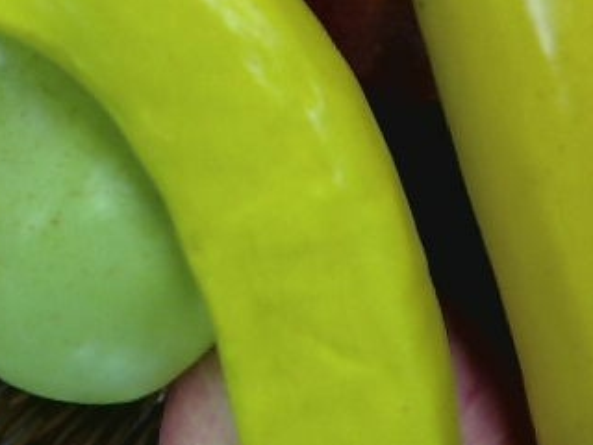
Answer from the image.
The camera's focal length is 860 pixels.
Operator: What's the camera's distance to the point at (275,371) in centimeters? Use a full sentence.
Robot: In this image, the depth of the point at (275,371) is roughly 13.1 cm.
Operator: Is the point at (145,102) in front of the point at (462,418), as seen from the camera?
Robot: yes
Operator: In this picture, how far from the camera is the point at (210,73) in centimeters? Use a full sentence.
Robot: The point at (210,73) appears at a camera distance of 12.7 cm.
Operator: what depth is the point at (269,152) at
I need it in centimeters. Use a full sentence.
Robot: Along the camera's viewing axis, the point at (269,152) is 12.7 cm out.
Operator: distance from camera to the point at (569,50) in centimeters? Use a full sentence.
Robot: The camera sees the point at (569,50) at a depth of 12.6 cm.
Operator: How much distance separates the camera from the point at (336,160) in centimeters? Use a full sentence.
Robot: The point at (336,160) is at a depth of 12.8 cm.
